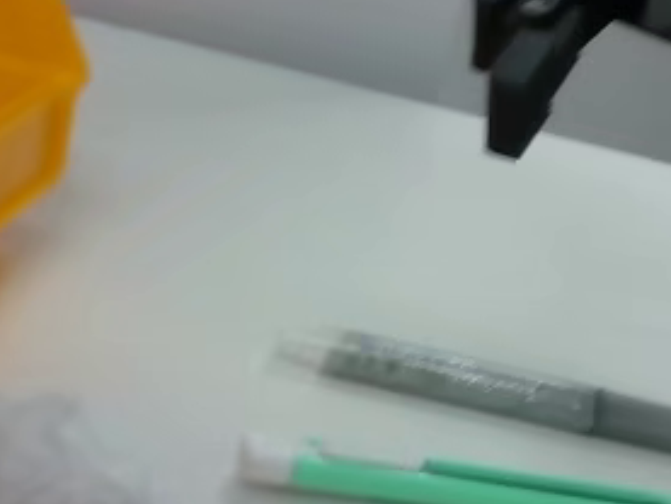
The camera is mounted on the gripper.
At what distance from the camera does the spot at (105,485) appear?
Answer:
293 millimetres
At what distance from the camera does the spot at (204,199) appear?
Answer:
567 millimetres
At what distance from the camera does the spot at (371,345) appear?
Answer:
448 millimetres
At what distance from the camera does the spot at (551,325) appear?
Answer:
523 millimetres
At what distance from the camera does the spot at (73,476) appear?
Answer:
291 millimetres
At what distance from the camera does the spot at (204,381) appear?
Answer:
428 millimetres
